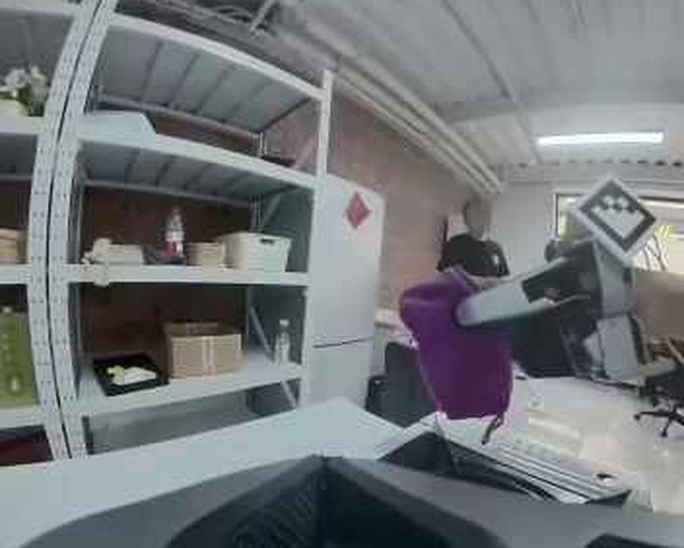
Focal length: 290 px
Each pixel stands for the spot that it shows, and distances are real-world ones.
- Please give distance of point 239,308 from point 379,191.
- 1.71 metres.
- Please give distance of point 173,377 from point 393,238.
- 2.40 metres.
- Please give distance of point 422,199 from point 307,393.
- 2.66 metres.
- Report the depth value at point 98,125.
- 0.68 metres.
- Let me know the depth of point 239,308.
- 1.73 metres.
